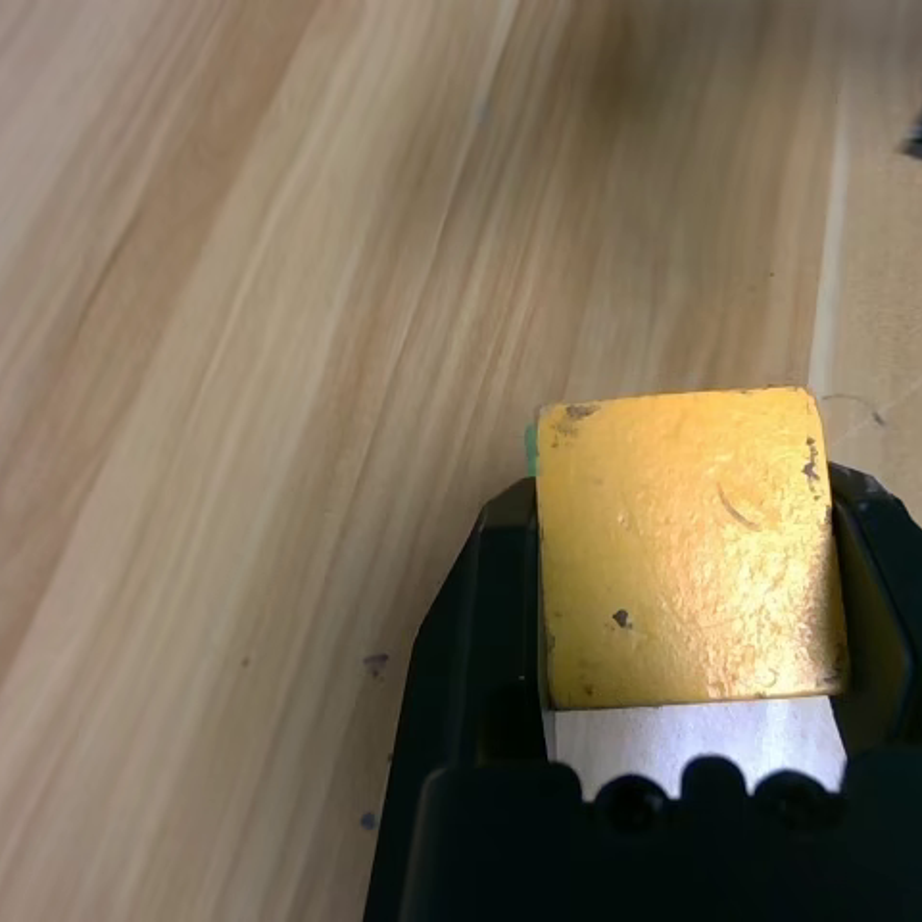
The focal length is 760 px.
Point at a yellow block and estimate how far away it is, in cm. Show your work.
Position in the image: (688, 548)
Edges: (681, 395), (699, 700)
Size in pixels = √((699 − 681)² + (700 − 395)²) = 306 px
Real size ≈ 4.4 cm
Distance from the camera = focal length × real size ÷ size in pixels = 760 × 4.4 ÷ 306 = 10.9 cm
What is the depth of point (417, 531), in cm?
23.6
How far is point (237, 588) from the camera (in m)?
0.225
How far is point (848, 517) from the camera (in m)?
0.106
